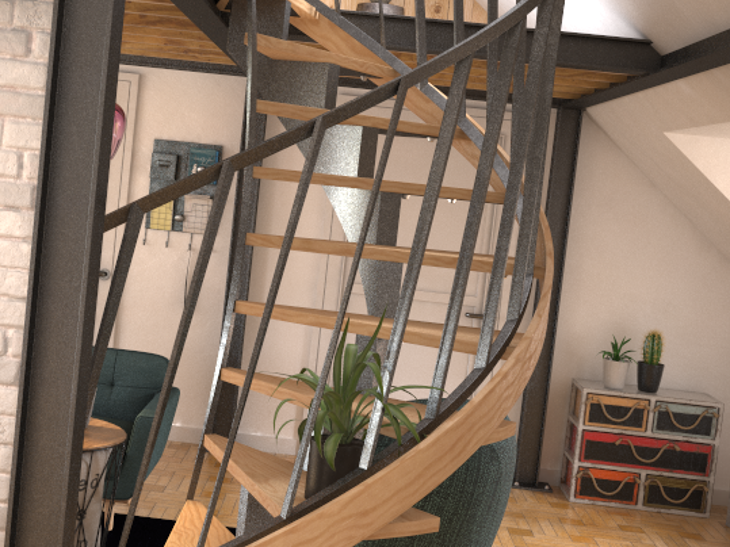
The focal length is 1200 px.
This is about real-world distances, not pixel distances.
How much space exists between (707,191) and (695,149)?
345 mm

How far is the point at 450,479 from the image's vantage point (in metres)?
4.28

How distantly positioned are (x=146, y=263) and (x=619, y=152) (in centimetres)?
304

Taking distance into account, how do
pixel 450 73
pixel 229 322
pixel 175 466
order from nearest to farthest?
pixel 229 322 → pixel 450 73 → pixel 175 466

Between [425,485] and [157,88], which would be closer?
[425,485]

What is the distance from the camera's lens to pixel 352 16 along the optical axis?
17.0 ft

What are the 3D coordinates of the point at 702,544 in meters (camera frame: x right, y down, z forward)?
(1.84, 1.48, 6.73)

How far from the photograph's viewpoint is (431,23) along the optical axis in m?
5.17

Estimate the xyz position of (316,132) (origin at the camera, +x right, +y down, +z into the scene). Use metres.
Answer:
(-0.12, -0.36, 3.02)

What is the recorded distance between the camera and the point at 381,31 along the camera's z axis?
4.94 meters

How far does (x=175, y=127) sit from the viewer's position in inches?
295

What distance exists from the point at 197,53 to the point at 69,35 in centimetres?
389

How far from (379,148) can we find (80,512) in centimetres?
346

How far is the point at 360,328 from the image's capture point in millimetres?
3826

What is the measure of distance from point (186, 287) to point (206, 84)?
4.22 ft

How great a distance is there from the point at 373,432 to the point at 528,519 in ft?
12.6

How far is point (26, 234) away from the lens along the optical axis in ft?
9.25

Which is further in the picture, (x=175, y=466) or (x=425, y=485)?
(x=175, y=466)

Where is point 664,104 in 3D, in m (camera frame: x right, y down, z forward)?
(1.42, -0.80, 5.81)

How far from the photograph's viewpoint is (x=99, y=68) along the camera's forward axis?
2.75m

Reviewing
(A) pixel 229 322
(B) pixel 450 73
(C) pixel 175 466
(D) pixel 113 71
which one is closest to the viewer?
(D) pixel 113 71

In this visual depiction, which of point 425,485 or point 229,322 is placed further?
point 229,322

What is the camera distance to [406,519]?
329 centimetres
